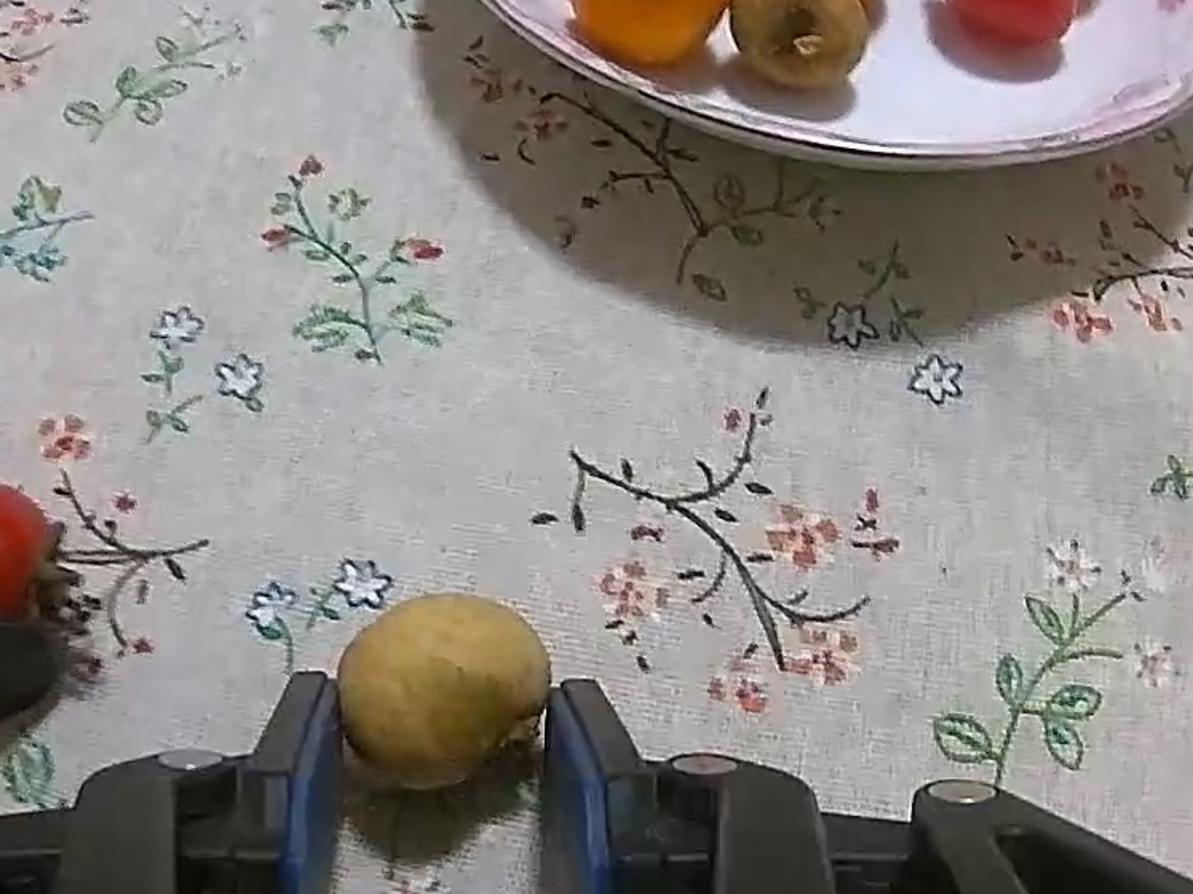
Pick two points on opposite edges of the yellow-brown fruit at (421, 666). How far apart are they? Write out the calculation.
Real size ≈ 2.2 cm
Opposite edges: (380, 615), (496, 757)
Size in the image = √((496 - 380)² + (757 - 615)²) = 183 px
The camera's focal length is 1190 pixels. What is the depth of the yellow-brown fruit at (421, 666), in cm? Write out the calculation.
Depth = focal length · real size / size in the image = 1190 · 2.2 / 183 = 14.3 cm
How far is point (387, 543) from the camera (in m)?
0.190
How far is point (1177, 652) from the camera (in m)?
0.161
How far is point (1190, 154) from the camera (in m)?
0.212
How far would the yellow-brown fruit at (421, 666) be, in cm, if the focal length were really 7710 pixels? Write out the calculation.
Depth = focal length · real size / size in the image = 7710 · 2.2 / 183 = 92.7 cm
